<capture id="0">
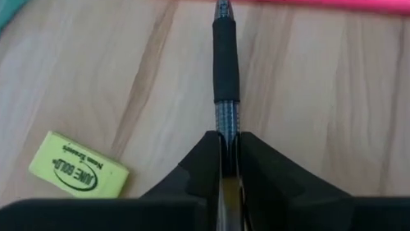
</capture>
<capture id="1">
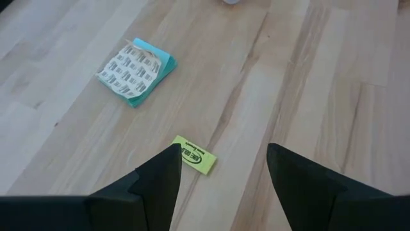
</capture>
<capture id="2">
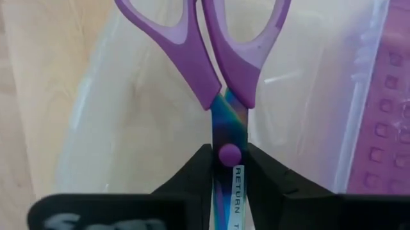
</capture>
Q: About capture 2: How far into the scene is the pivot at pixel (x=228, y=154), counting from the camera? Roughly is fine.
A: The pivot at pixel (x=228, y=154) sits about 8 cm away.
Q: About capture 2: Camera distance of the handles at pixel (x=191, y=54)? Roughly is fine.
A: Depth: 8 cm.
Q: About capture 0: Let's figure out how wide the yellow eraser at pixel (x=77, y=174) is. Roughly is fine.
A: I'd estimate 2 cm.
